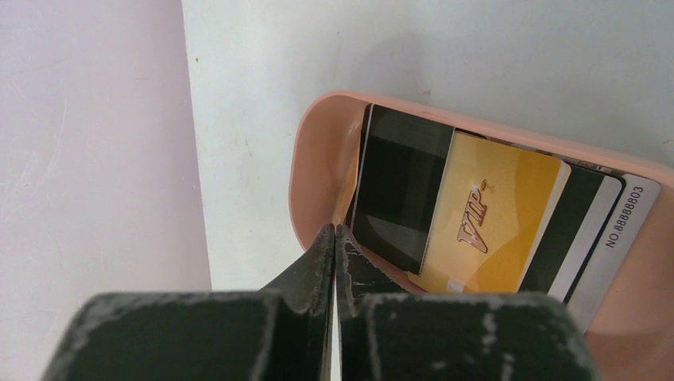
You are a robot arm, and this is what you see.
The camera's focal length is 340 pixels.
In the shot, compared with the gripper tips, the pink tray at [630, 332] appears lower.
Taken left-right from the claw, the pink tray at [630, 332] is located 107 mm right.
